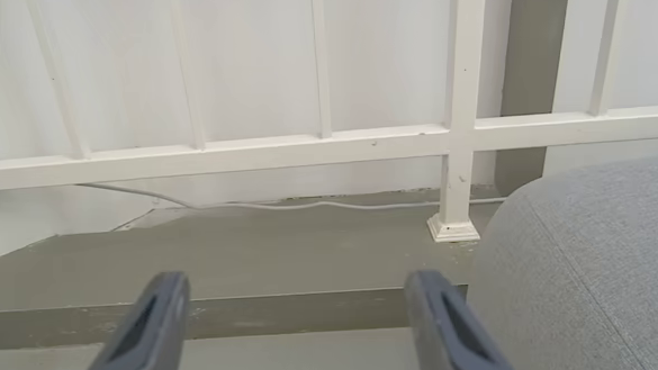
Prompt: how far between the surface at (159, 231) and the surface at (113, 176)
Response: It comes to 7.7 inches.

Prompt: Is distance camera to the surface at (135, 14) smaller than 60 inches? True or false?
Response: true

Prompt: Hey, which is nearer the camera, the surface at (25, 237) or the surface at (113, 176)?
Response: The nearer one is the surface at (113, 176).

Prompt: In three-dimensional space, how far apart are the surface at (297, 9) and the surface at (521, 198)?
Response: Approximately 24.9 inches.

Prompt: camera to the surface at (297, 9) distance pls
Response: About 40.3 inches.

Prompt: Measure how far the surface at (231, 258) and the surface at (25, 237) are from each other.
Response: It comes to 16.6 inches.

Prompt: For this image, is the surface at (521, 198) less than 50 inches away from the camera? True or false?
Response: true

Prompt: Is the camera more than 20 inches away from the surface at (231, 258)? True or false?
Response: true

